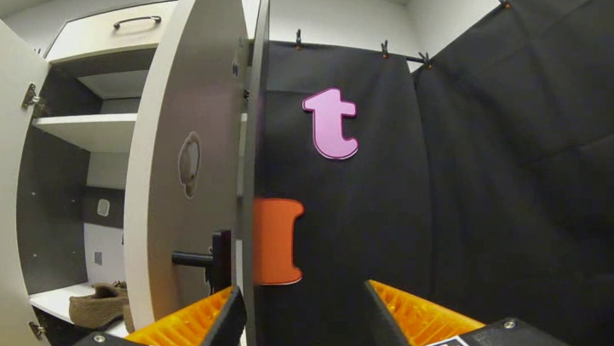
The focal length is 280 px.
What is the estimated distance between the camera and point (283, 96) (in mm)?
918

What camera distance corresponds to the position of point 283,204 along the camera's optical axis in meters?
0.846

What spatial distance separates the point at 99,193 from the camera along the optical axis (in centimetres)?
60.6

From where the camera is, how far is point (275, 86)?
3.032 feet

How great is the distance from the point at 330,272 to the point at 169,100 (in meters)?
0.826

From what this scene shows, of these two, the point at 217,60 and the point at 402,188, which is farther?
the point at 402,188

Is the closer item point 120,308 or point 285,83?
point 120,308

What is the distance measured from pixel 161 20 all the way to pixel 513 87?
98.7 centimetres

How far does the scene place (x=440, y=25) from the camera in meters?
1.314

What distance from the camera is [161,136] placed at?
0.431ft

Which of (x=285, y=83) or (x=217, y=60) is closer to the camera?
(x=217, y=60)

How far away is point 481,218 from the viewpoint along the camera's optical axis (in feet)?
2.402

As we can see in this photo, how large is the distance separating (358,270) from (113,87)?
3.254ft

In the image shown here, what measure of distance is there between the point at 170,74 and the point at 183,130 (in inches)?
1.84

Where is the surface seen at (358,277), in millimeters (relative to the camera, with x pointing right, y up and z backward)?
(176, -397, -842)

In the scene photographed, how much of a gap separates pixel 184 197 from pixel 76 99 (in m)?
0.693

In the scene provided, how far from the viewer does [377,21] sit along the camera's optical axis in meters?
1.557

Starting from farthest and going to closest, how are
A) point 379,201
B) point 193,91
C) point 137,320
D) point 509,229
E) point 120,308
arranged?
point 379,201
point 509,229
point 120,308
point 193,91
point 137,320

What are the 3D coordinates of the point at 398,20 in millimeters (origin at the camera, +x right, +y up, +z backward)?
(683, 1244, -1612)

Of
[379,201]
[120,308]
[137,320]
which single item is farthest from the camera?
[379,201]

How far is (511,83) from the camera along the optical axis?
2.072ft

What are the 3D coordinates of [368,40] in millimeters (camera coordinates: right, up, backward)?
(397, 936, -1498)

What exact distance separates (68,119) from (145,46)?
9.56 inches
